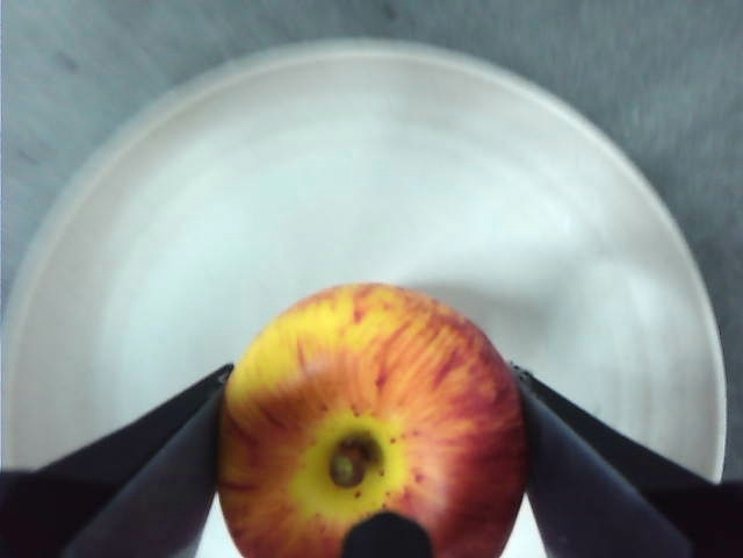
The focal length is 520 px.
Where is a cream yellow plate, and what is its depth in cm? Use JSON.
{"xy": [350, 173], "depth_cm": 17.3}
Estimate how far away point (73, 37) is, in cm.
19.5
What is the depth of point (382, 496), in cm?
9.9
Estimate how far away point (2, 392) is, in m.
0.158
